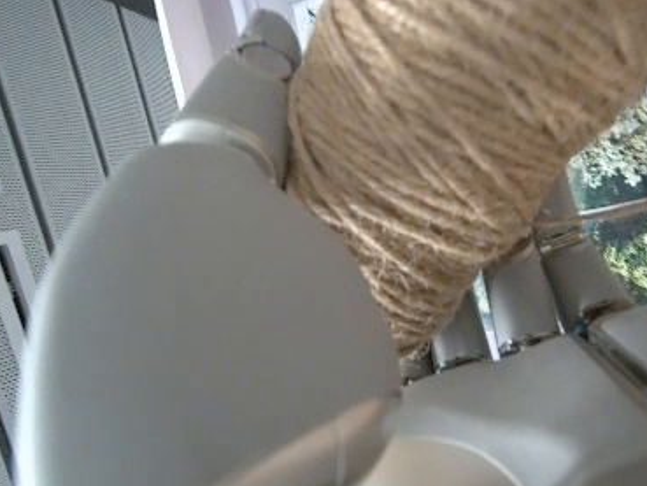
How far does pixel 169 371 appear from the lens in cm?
4.8

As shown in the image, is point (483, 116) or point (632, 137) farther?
point (632, 137)

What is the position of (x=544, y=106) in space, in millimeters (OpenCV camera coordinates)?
(38, -22, 63)

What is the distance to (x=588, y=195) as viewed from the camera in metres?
0.41

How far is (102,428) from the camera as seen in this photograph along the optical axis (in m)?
0.04

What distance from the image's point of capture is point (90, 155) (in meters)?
1.24

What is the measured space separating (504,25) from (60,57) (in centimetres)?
145.4

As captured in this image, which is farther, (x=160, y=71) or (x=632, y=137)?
(x=160, y=71)

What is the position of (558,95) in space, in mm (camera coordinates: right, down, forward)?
(40, -23, 62)

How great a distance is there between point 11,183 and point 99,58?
468 millimetres

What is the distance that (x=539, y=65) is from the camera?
0.197 ft

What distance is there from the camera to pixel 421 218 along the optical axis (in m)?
0.07

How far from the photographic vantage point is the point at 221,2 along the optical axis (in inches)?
24.21

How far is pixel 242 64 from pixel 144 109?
1.48 m

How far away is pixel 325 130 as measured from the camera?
7.9 cm

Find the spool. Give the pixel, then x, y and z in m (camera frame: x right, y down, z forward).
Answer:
(472, 114), at (0.026, -0.020, 0.066)

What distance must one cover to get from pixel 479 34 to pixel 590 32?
0.02m

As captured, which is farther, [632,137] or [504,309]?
[632,137]
